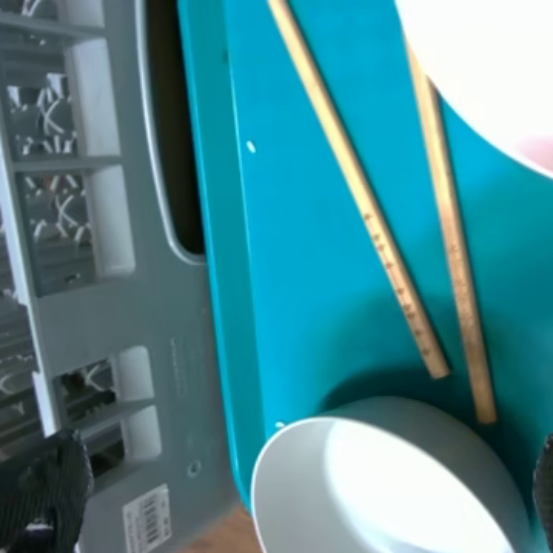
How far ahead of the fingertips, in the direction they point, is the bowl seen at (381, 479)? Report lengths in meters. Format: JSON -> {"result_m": 0.105}
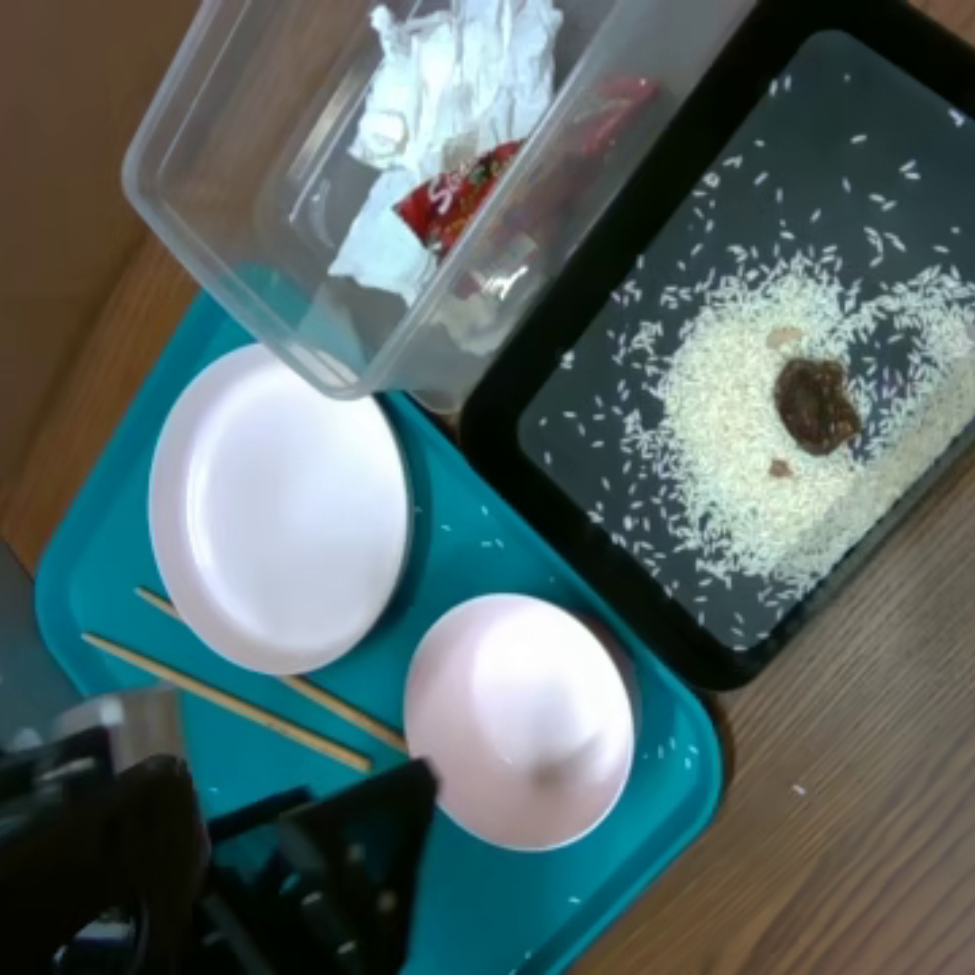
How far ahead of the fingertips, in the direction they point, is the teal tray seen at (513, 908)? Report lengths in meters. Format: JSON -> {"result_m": 0.259}
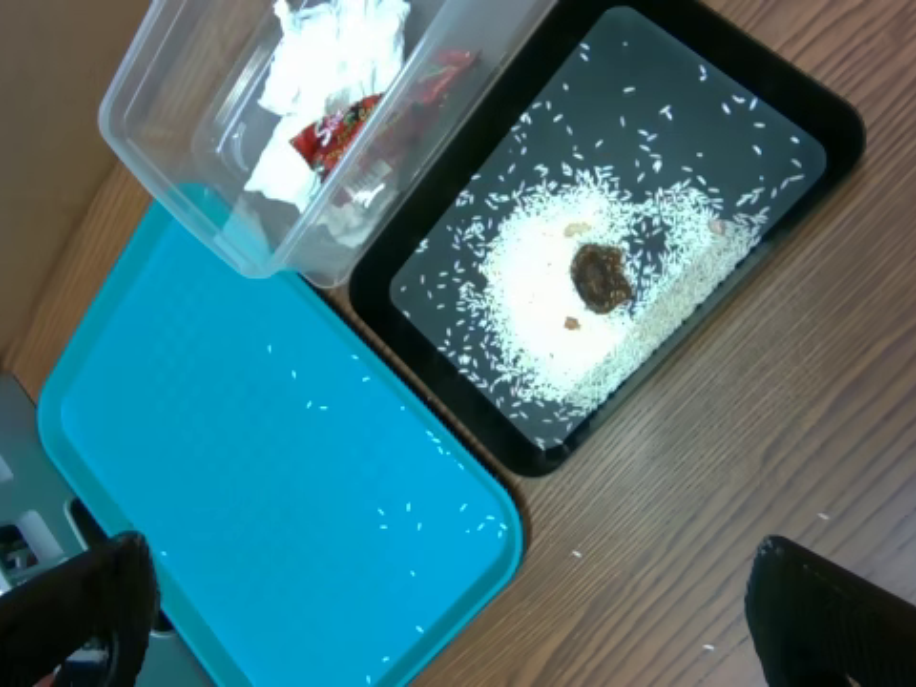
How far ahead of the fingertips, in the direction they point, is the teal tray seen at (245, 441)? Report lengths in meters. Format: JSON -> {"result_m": 0.351}
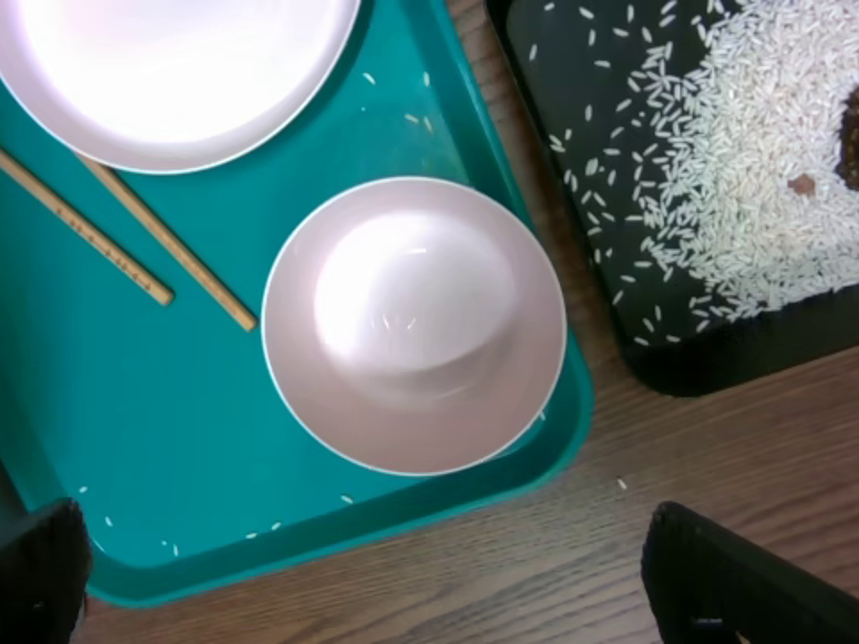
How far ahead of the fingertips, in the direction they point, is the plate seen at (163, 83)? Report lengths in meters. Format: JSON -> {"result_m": 0.224}
